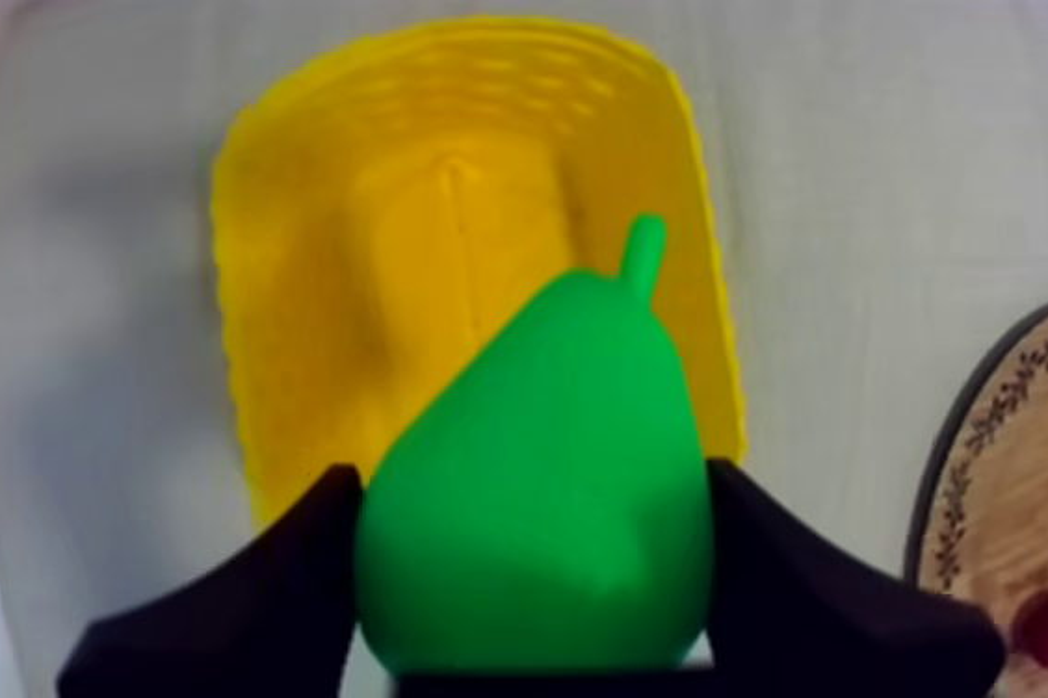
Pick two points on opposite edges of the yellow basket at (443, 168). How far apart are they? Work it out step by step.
Actual size ≈ 19.3 cm
Edge pixels: (220, 289), (710, 226)
Size in pixels = √((710 - 220)² + (289 - 226)²) = 494 px
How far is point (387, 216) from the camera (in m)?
0.36
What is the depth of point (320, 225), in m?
0.34
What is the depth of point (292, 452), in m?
0.28
